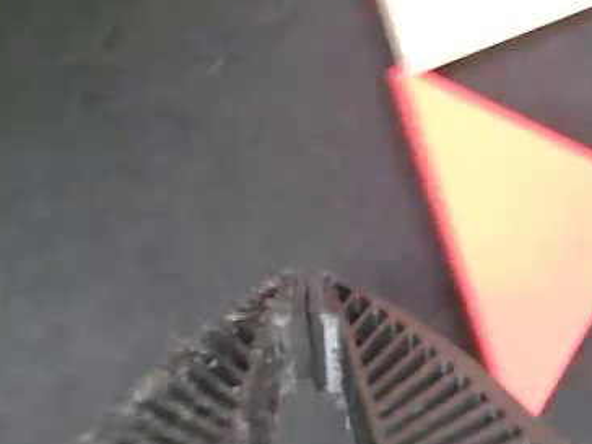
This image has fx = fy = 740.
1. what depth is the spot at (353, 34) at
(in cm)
It's roughly 15.1 centimeters from the lens.
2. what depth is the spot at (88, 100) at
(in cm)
It's roughly 14.9 centimeters from the lens.
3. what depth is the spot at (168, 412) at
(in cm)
It's roughly 9.7 centimeters from the lens.
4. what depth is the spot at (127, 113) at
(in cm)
It's roughly 15.1 centimeters from the lens.
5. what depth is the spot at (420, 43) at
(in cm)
It's roughly 15.2 centimeters from the lens.
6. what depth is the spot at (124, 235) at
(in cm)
It's roughly 15.8 centimeters from the lens.
